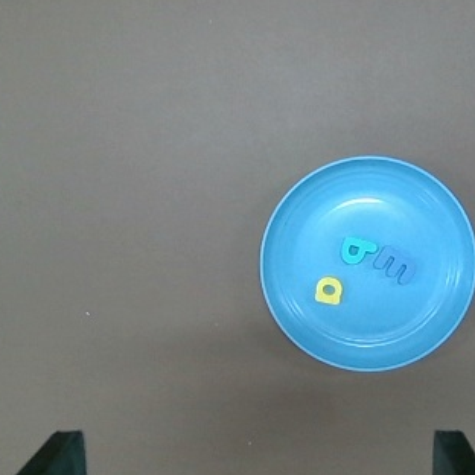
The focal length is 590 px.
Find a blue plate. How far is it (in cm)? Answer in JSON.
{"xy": [370, 244], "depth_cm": 54.9}
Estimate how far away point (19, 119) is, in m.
0.568
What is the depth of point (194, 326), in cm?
57.3
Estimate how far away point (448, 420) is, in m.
0.569
